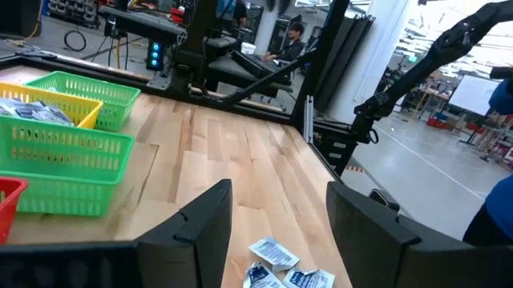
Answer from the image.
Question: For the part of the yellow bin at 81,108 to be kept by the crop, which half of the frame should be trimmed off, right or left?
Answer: Right

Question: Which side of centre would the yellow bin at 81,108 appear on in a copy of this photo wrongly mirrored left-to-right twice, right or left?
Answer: Left

